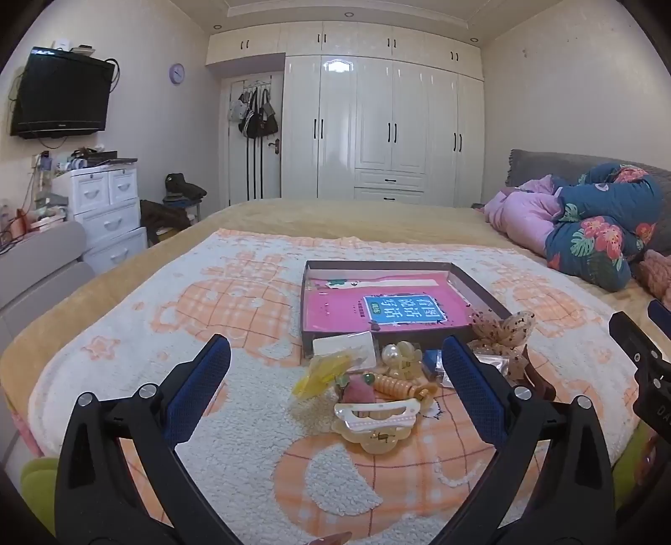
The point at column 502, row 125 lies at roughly two hundred six centimetres from the camera.
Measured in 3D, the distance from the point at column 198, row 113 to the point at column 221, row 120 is fifty-nine centimetres.
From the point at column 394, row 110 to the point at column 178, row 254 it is two hundred sixty-eight centimetres.
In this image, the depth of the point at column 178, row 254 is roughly fifty-nine centimetres.
